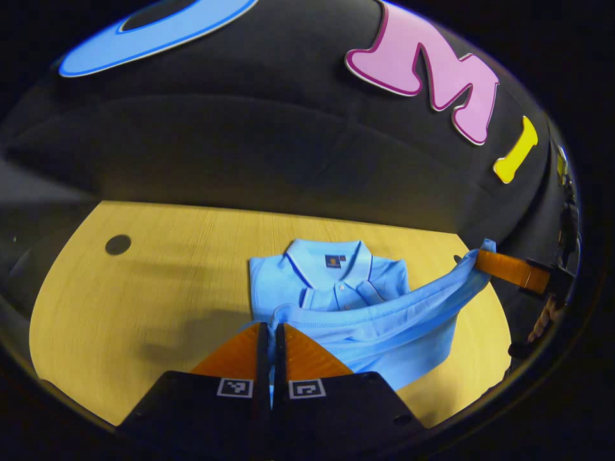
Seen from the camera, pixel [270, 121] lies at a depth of 22.2 cm.
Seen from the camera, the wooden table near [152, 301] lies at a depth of 21.0 cm.
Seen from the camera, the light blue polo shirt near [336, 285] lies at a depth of 33.4 cm.
